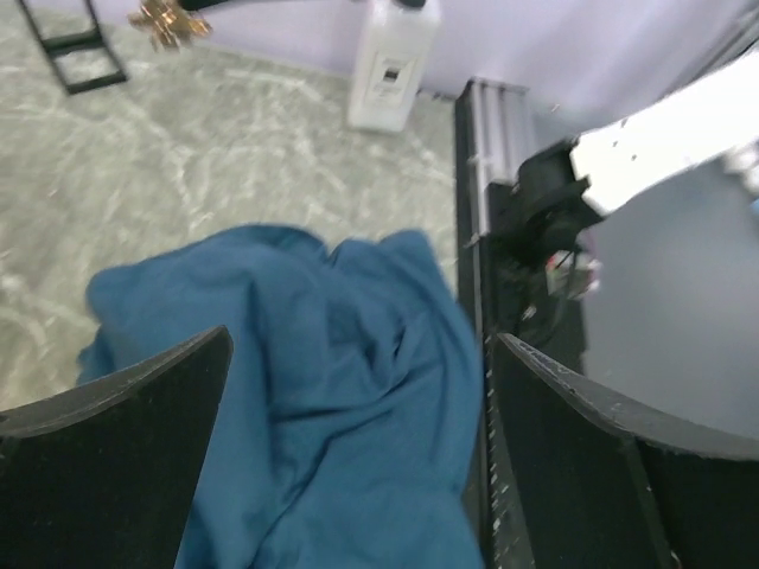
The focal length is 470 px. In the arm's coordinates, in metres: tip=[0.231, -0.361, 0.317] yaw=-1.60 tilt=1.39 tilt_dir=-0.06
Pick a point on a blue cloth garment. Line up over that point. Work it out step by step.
Blue cloth garment: at (336, 467)
Spot straight below the gripper: (301, 467)
Error right in the image ≈ 0.028 m
Error up in the image ≈ 0.001 m
Image right, in the arm's axes = (cos(yaw), sin(yaw)) = (cos(-1.60), sin(-1.60)) = (-0.029, -1.000)
Image up, in the arm's axes = (-sin(yaw), cos(yaw)) = (1.000, -0.029)
Move = error right * image right + error up * image up = 0.028 * (-0.029, -1.000) + 0.001 * (1.000, -0.029) = (0.000, -0.028) m
New position = tip + move = (0.231, -0.361) + (0.000, -0.028) = (0.231, -0.389) m
Distance to move = sqrt(0.000^2 + (-0.028)^2) = 0.028 m
Lined up already (within 0.02 m)? 0.028 >= 0.02, so no
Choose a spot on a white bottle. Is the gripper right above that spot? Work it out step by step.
White bottle: at (401, 29)
Spot straight below the gripper: (301, 467)
Error right in the image ≈ 0.051 m
Error up in the image ≈ 0.402 m
Image right, in the arm's axes = (cos(yaw), sin(yaw)) = (cos(-1.60), sin(-1.60)) = (-0.029, -1.000)
Image up, in the arm's axes = (-sin(yaw), cos(yaw)) = (1.000, -0.029)
Move = error right * image right + error up * image up = 0.051 * (-0.029, -1.000) + 0.402 * (1.000, -0.029) = (0.401, -0.063) m
New position = tip + move = (0.231, -0.361) + (0.401, -0.063) = (0.632, -0.424) m
Distance to move = sqrt(0.401^2 + (-0.063)^2) = 0.406 m
Lined up (within 0.02 m)? 0.406 >= 0.02, so no
